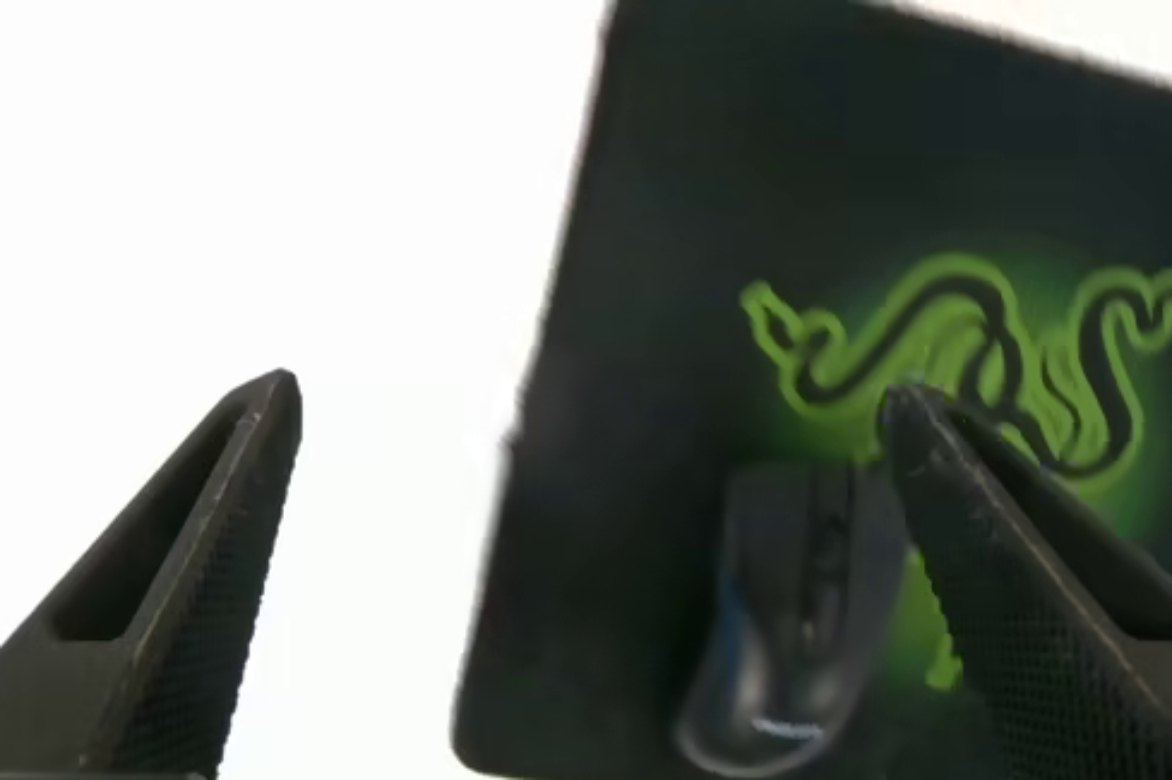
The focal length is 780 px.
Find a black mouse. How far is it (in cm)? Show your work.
Location: (815, 536)
Opposite edges: (716, 605), (881, 638)
Span in pixels = √((881 - 716)² + (638 - 605)²) = 168 px
Actual span ≈ 4.7 cm
Distance = focal length · actual span / span in pixels = 780 · 4.7 / 168 = 21.8 cm
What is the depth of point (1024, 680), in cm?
8.4
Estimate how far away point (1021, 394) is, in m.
0.24
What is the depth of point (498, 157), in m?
0.21
